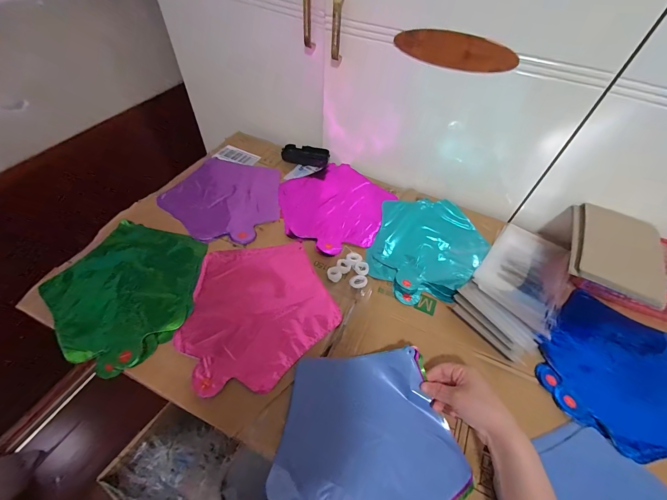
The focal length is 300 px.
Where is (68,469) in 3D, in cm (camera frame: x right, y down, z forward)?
(-87.4, 72.5, 100.0)

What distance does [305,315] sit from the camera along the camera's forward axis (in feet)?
1.583

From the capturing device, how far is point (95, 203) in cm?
86.2

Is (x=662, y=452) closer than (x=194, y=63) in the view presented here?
Yes

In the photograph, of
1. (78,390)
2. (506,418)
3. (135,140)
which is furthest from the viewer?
(78,390)

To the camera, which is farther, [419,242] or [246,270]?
[419,242]

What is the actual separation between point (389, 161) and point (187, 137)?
0.715 m

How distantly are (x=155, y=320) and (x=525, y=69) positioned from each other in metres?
0.723

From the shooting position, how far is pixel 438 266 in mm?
555

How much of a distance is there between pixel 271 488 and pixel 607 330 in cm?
57.3

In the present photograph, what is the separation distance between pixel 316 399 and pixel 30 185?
2.688 ft

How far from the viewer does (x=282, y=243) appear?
0.575m

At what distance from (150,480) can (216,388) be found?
22.35 inches

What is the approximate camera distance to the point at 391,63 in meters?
0.597

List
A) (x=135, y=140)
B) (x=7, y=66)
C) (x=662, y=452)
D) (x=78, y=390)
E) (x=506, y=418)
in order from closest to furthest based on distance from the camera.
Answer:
(x=506, y=418) → (x=662, y=452) → (x=7, y=66) → (x=135, y=140) → (x=78, y=390)

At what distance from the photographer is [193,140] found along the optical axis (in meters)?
1.036

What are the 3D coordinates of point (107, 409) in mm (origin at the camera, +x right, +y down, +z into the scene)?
(-835, 590, 1123)

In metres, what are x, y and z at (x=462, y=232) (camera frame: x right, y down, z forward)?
(0.258, -0.034, 0.609)

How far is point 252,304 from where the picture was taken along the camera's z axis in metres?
0.488

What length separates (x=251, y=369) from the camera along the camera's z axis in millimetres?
430

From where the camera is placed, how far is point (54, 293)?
0.492m

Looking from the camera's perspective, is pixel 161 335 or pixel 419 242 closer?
pixel 161 335

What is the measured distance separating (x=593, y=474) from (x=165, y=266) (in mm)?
688
